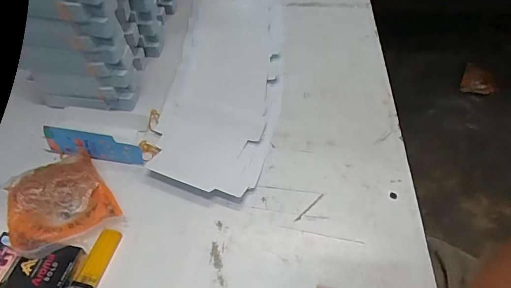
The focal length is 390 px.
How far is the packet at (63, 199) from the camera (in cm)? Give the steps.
Edges: (9, 242), (111, 191)
Real size ≈ 13.6 cm
Apparent size = √((111 − 9)² + (242 − 191)²) = 114 px
Depth = focal length × real size ÷ apparent size = 390 × 13.6 ÷ 114 = 46.5 cm
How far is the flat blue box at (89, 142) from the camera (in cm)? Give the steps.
Edges: (45, 137), (142, 153)
Real size ≈ 12.9 cm
Apparent size = √((142 − 45)² + (153 − 137)²) = 98 px
Depth = focal length × real size ÷ apparent size = 390 × 12.9 ÷ 98 = 51.3 cm
